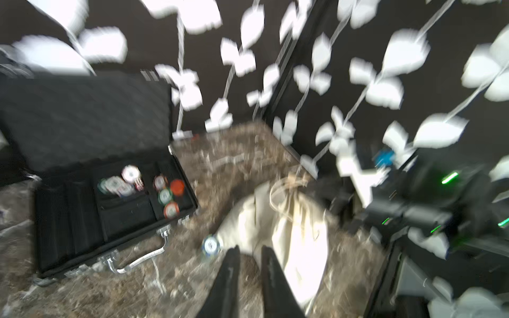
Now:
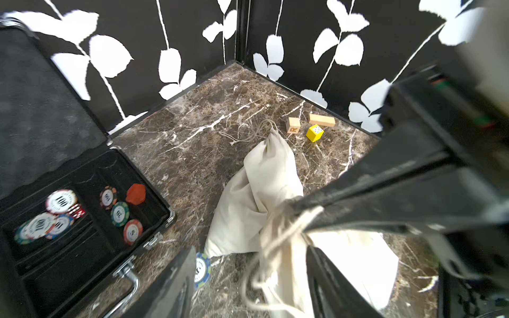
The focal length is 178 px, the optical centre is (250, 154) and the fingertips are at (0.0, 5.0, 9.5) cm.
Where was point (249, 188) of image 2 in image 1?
[255, 209]
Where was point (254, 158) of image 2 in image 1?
[262, 192]
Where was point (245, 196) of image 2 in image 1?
[250, 213]
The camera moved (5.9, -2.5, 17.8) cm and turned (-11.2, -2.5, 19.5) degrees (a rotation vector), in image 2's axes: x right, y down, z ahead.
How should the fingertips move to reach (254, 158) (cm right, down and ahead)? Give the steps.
Same point in image 1: (262, 192)
Lens distortion: small
Without the rotation = (262, 192) rotated by (11.2, 2.5, -19.5) degrees = (275, 150)
Parallax in x = 275 - 254 = 21 px
Pixels from centre = 275 - 250 = 25 px
Depth = (focal length * move right - pixels from centre * move ahead) / parallax = (178 * 5.9 - 25 * 17.8) / 21 = (1050.2 - 445) / 21 = 605.2 / 21 = 28.8 cm
Right of the camera = (x - centre x) * depth / focal length = (254 - 250) * 28.8 / 178 = 0.6 cm
Down from the camera = (y - centre y) * depth / focal length = (158 - 154) * 28.8 / 178 = 0.6 cm
Offset = (right, down, depth) - fingertips = (0.6, 0.6, 28.8) - (0.0, 5.0, 9.5) = (0.6, -4.4, 19.3) cm
Between the fingers? no
